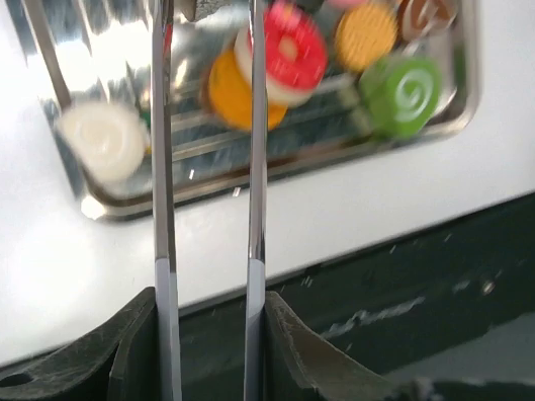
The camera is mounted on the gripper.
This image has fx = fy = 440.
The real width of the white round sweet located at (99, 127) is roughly 0.050 m.
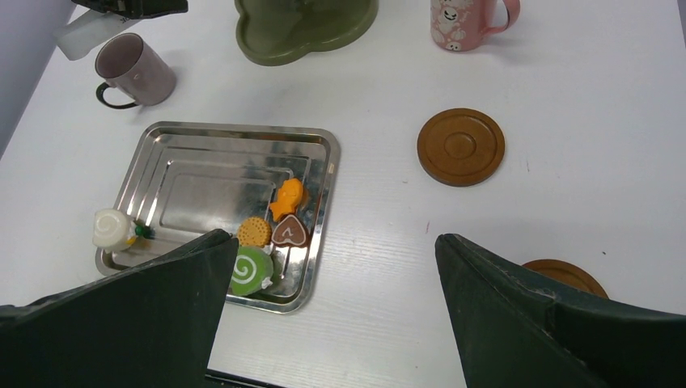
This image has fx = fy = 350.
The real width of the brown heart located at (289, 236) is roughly 0.044 m.
